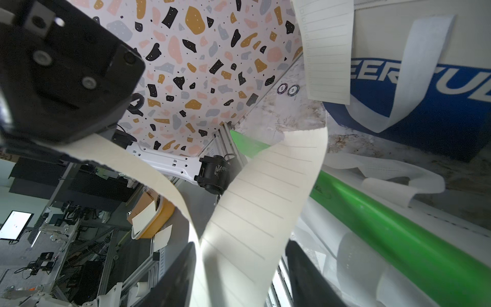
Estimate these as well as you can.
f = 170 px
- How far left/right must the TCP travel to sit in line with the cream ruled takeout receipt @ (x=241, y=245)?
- Left 0.1cm.
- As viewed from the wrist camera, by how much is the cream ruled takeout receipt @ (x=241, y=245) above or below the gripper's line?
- Up 0.6cm.
